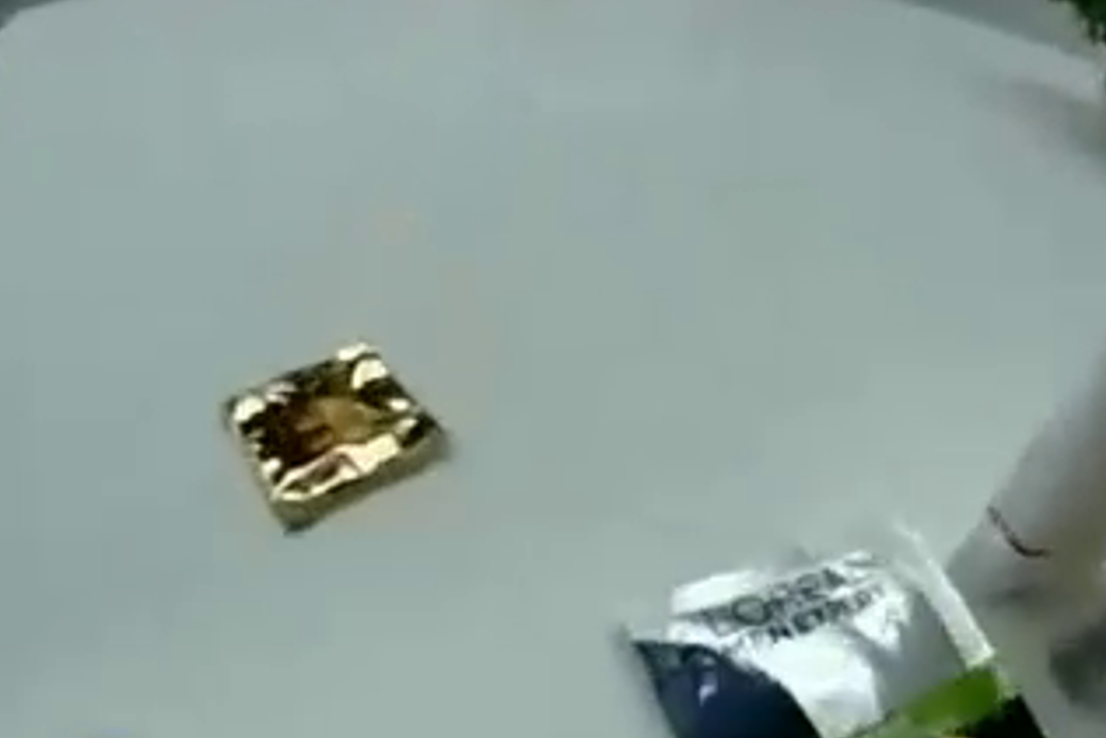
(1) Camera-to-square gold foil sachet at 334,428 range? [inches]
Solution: 9.9 inches
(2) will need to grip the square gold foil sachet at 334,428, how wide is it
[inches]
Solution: 2.3 inches
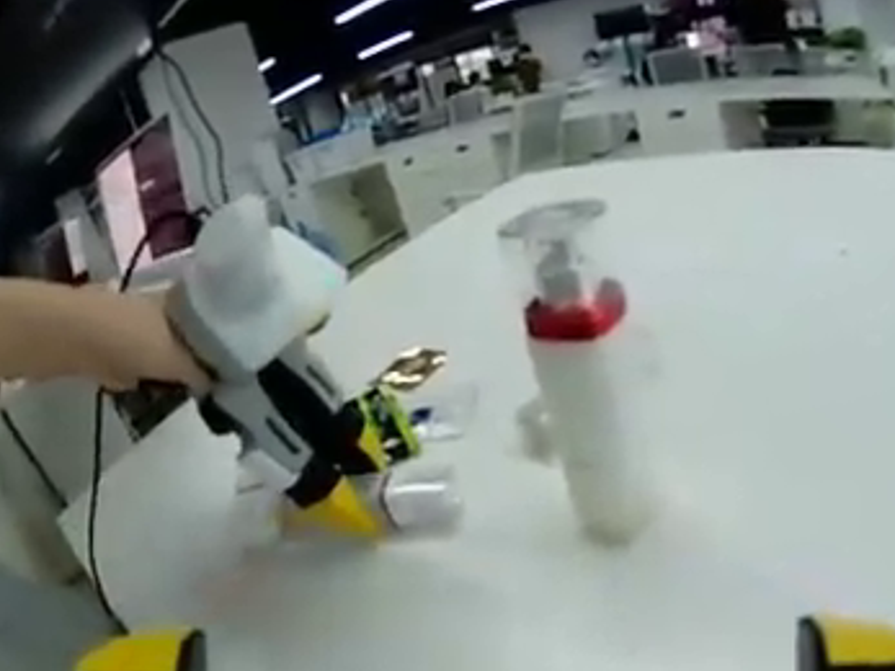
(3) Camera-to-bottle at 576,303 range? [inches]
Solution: 8.5 inches
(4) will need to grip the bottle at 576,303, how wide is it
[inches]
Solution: 1.5 inches
